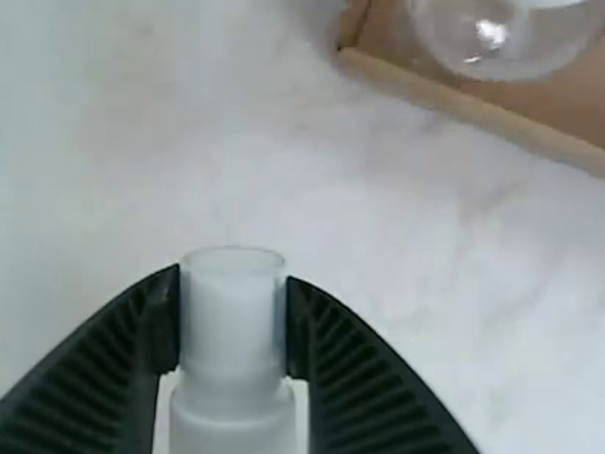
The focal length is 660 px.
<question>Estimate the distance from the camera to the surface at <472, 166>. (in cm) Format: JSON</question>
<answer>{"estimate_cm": 22.6}</answer>
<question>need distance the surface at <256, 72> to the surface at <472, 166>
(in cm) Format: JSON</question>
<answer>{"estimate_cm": 8.0}</answer>
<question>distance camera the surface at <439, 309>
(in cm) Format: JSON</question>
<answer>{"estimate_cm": 23.0}</answer>
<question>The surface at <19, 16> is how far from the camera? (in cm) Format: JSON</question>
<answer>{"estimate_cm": 23.2}</answer>
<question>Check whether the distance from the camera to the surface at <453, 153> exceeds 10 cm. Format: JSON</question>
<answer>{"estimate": true}</answer>
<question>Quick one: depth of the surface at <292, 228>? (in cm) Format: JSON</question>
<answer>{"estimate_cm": 23.1}</answer>
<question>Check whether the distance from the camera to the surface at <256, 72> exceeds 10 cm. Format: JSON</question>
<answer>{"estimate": true}</answer>
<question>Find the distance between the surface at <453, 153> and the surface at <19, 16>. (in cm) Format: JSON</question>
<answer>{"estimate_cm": 16.0}</answer>
